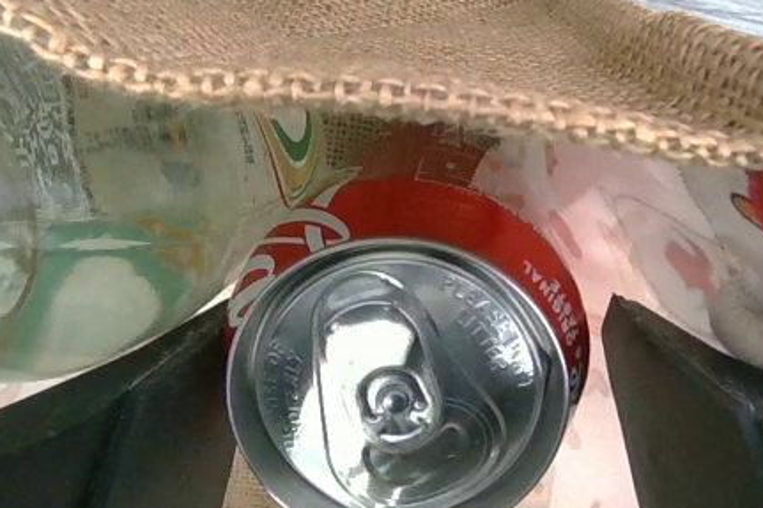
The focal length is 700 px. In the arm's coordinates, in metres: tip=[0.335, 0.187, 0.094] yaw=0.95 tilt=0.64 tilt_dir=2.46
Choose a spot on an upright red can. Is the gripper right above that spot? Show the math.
Upright red can: pixel (399, 392)
Spot straight below the gripper: (428, 314)
Offset right in the picture ≈ -0.006 m
Offset up in the picture ≈ 0.001 m
Picture right, in the arm's axes = (cos(yaw), sin(yaw)) = (cos(0.95), sin(0.95)) = (0.582, 0.813)
Picture up, in the arm's axes = (-sin(yaw), cos(yaw)) = (-0.813, 0.582)
Move = offset right · picture right + offset up · picture up = -0.006 · (0.582, 0.813) + 0.001 · (-0.813, 0.582) = (-0.004, -0.004) m
Target = tip + move = (0.335, 0.187) + (-0.004, -0.004) = (0.331, 0.183) m
Length of the move = √((-0.004)² + (-0.004)²) = 0.006 m
Lined up (within 0.02 m)? 0.006 < 0.02, so yes
